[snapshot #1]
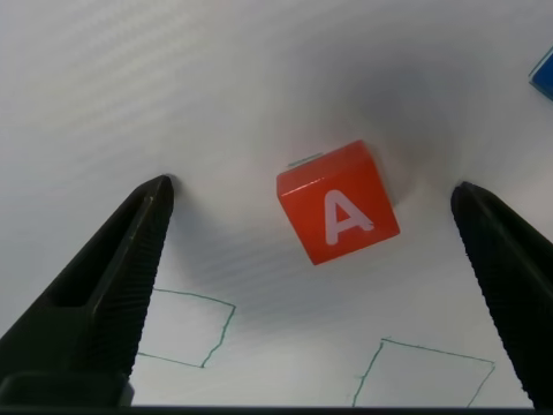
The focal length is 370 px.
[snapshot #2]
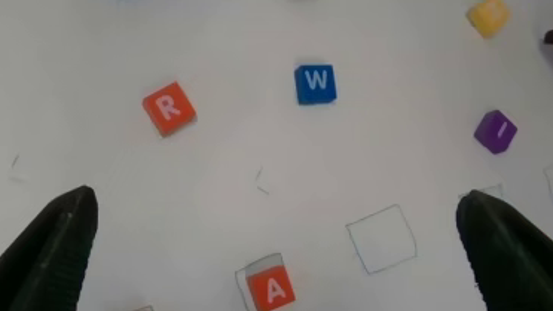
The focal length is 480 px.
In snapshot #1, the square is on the left.
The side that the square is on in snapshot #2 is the right.
